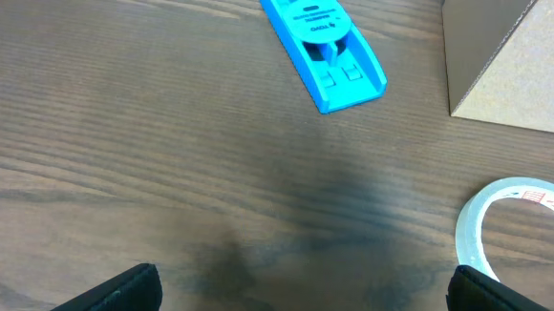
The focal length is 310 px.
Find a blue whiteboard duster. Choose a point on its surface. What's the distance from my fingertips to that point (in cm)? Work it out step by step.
Where the fingertips would meet: pixel (299, 281), depth: about 9.5 cm
Blue whiteboard duster: pixel (334, 61), depth: about 23.5 cm
Ahead = object depth - fingertip depth = 23.5 - 9.5 = 14.0 cm
Right of the fingertips: about 2.6 cm
Down from the fingertips: about -11.8 cm
Total distance = sqrt(ahead^2 + right^2 + down^2) = sqrt(14.0^2 + 2.6^2 + (-11.8)^2) = 18.5 cm
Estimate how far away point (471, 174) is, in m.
0.21
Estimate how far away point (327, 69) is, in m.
0.24
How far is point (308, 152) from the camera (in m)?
0.21
